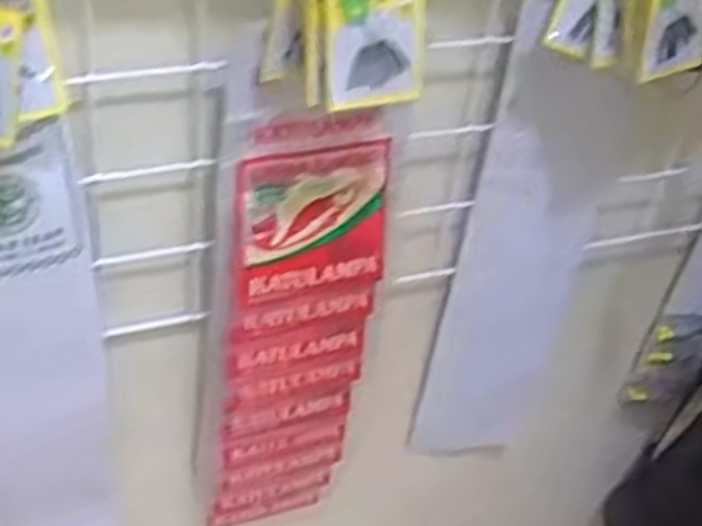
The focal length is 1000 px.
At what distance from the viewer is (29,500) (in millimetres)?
646

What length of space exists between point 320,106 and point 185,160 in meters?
0.102

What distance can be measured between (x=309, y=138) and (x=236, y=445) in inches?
9.60

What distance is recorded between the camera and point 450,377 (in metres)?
0.799

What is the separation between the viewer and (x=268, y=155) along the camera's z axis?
0.573m

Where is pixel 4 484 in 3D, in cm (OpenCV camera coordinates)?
(-22.3, 14.3, 62.7)

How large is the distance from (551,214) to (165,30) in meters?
0.314

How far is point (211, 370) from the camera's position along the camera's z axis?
2.185 feet

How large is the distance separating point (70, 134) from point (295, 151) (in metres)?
0.127

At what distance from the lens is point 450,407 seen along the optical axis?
0.822 m

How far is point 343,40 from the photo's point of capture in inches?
19.45

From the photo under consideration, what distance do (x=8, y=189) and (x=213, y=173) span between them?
0.388 feet

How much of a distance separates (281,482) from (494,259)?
23.3 cm

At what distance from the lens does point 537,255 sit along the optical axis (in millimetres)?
738

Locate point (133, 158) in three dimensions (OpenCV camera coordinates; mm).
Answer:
(-122, -59, 560)

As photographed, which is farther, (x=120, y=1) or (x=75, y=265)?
(x=75, y=265)

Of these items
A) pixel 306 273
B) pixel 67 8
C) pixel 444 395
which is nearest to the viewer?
pixel 67 8

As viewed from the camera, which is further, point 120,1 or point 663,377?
point 663,377

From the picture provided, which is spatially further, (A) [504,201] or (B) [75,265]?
(A) [504,201]

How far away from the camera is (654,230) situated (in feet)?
2.573

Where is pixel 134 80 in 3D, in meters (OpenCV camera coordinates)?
(-0.116, -0.097, 0.535)

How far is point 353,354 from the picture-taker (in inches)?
27.15

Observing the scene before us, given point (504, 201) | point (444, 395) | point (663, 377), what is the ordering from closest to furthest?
point (504, 201) < point (444, 395) < point (663, 377)
